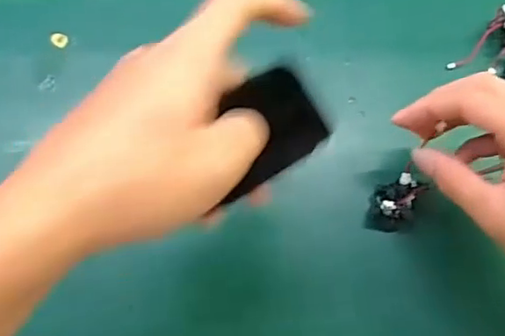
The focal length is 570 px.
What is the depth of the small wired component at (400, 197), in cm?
36.8
